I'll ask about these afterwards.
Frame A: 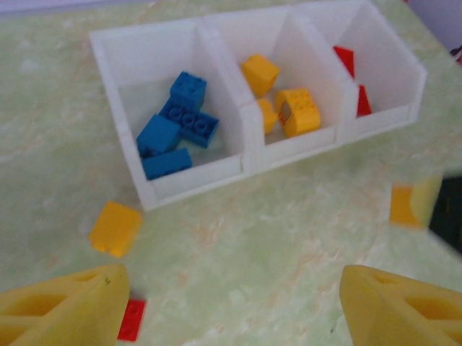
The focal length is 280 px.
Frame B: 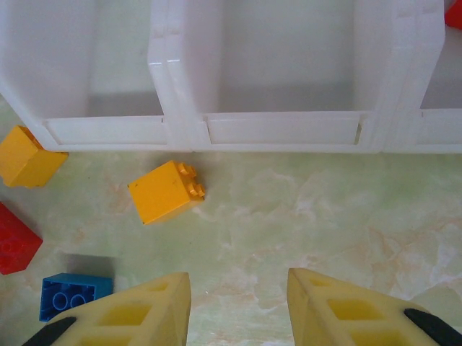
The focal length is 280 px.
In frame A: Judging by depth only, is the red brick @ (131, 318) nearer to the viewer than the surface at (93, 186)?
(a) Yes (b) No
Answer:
a
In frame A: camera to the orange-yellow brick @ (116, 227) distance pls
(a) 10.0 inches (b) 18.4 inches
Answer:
a
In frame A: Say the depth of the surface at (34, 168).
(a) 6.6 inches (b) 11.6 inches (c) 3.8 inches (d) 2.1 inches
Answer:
b
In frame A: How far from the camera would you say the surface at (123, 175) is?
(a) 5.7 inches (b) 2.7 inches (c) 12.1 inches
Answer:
c
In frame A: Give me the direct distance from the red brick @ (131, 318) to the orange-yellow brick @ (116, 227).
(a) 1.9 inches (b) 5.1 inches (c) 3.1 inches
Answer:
c
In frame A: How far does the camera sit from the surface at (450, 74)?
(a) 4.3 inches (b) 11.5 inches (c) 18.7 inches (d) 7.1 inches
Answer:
c
